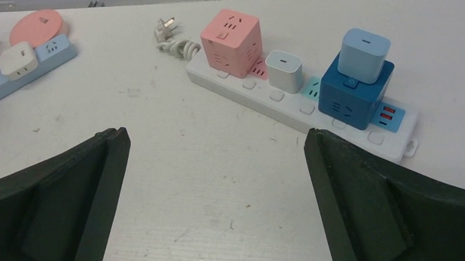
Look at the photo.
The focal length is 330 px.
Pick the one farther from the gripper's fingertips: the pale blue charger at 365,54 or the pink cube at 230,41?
the pink cube
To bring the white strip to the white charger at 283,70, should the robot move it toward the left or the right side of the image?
left
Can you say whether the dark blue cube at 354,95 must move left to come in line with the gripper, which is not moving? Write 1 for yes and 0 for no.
1
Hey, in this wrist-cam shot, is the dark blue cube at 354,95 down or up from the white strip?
up
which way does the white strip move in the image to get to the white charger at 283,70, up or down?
up
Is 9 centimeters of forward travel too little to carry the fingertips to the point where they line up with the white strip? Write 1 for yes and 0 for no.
1
